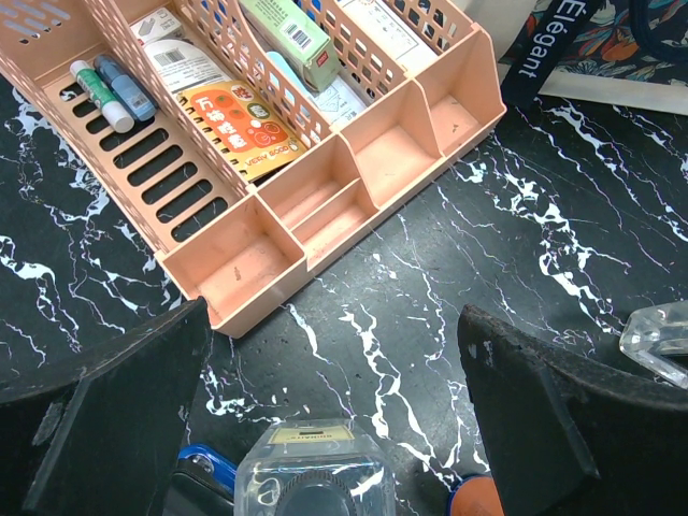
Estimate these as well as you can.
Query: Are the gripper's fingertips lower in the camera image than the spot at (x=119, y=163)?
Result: Yes.
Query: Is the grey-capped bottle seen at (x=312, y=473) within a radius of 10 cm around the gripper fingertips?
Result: Yes.
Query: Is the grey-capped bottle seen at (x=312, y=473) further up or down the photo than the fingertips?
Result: Down.
